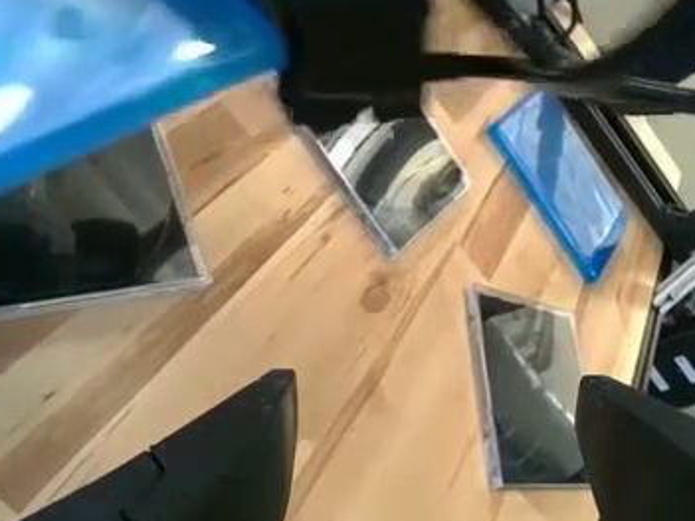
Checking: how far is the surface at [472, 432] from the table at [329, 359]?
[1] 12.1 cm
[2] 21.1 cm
1
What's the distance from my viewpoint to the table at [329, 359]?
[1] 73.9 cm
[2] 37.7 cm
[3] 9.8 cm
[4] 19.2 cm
2
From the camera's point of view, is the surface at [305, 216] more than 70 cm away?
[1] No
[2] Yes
1
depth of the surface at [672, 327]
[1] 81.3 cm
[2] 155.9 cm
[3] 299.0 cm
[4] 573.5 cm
1
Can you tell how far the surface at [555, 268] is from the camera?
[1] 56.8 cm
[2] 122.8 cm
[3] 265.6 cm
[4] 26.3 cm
1
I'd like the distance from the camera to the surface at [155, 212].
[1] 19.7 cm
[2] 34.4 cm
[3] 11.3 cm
2
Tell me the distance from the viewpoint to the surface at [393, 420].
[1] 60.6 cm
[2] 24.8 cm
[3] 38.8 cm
3
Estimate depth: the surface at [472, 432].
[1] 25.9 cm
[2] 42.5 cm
2
